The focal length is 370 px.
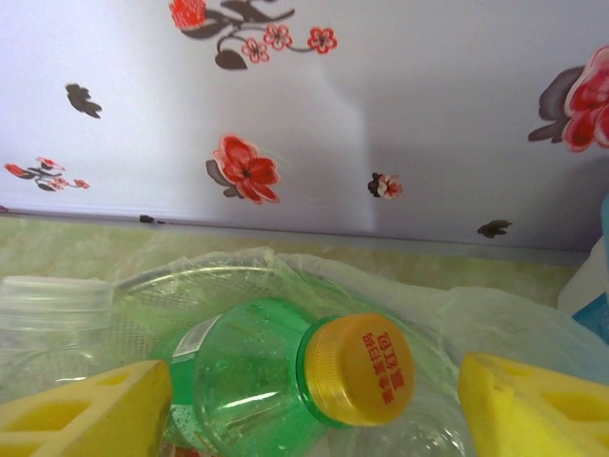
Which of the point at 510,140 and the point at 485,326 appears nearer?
the point at 485,326

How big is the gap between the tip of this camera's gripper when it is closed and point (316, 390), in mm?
6

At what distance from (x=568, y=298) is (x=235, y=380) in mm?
381

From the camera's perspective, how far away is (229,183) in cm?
44.5

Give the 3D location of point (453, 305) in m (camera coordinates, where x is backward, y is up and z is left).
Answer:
(-0.136, -0.028, -0.054)

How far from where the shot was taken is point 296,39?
0.269 meters

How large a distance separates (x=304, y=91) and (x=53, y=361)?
252mm

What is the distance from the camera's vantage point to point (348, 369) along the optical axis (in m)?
0.091

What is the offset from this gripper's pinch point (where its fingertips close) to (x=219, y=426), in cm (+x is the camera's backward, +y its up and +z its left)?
(-2.6, -2.7, 3.0)

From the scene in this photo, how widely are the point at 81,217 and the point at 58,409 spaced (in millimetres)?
601

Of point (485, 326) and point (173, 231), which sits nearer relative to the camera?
point (485, 326)

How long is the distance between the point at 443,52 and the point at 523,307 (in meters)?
0.199

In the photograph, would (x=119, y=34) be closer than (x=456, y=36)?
No

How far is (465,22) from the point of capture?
9.38 inches

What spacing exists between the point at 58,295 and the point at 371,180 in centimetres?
30.8

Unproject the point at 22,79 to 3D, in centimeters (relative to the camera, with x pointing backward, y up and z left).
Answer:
(-35.2, 14.4, 27.4)

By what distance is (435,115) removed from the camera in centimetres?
30.7

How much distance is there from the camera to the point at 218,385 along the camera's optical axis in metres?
0.121

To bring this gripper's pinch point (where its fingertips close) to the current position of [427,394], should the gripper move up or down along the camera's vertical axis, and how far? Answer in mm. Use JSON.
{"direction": "down", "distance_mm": 19}

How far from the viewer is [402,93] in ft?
0.966

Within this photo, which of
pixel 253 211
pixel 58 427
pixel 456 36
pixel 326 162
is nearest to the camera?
pixel 58 427

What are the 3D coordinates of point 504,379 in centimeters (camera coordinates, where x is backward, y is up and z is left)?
(-7.4, -3.0, -4.0)

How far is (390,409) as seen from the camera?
94mm

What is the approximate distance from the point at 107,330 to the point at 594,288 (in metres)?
0.371

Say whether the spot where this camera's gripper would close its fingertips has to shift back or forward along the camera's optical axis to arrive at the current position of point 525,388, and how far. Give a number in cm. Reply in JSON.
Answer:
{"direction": "back", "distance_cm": 2.3}

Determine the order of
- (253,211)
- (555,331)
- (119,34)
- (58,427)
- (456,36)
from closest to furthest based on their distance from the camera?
(58,427), (555,331), (456,36), (119,34), (253,211)

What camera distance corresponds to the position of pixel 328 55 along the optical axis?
0.906ft
